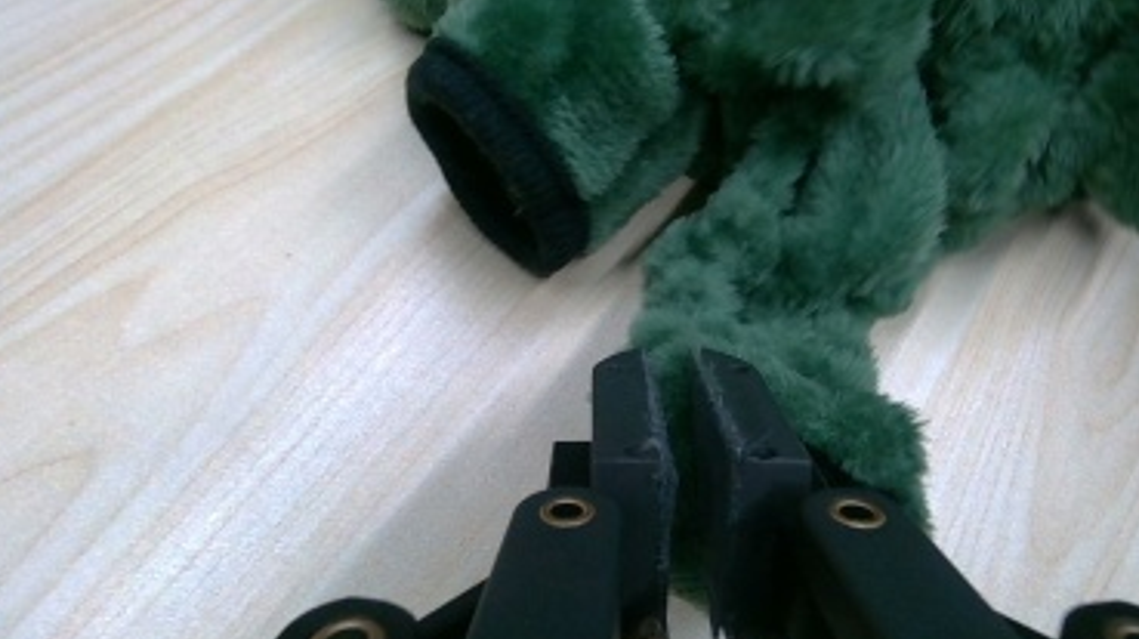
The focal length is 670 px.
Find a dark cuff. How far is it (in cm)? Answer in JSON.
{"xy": [498, 162], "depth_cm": 12.0}
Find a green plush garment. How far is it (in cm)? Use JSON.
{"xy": [878, 121], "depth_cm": 11.6}
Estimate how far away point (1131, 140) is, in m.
0.152
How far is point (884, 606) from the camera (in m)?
0.058
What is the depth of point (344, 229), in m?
0.149
